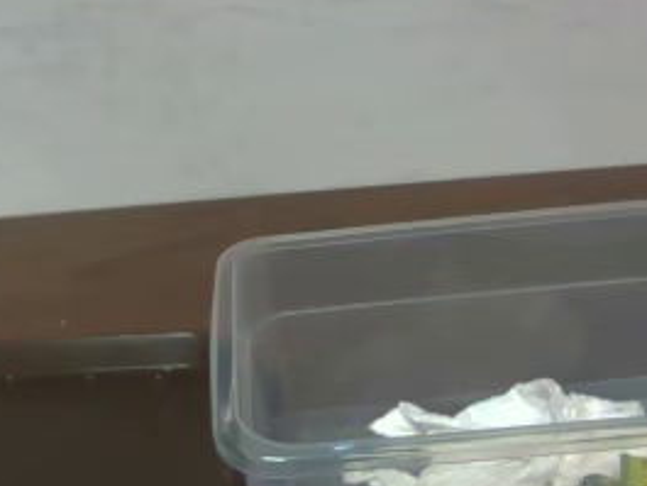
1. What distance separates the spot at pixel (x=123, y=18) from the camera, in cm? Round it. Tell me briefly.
From the lens, the spot at pixel (x=123, y=18) is about 56 cm away.
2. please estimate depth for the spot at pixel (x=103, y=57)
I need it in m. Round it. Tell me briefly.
The spot at pixel (x=103, y=57) sits 0.57 m from the camera.
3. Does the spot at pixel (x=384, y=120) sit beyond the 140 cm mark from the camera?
No.
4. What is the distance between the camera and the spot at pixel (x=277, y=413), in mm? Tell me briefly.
The distance from the camera to the spot at pixel (x=277, y=413) is 358 mm.
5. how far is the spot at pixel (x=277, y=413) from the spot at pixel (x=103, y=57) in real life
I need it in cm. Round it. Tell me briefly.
Straight-line distance, the spot at pixel (x=103, y=57) to the spot at pixel (x=277, y=413): 33 cm.
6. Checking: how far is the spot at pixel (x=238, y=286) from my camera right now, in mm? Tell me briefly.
The spot at pixel (x=238, y=286) appears at a camera distance of 293 mm.
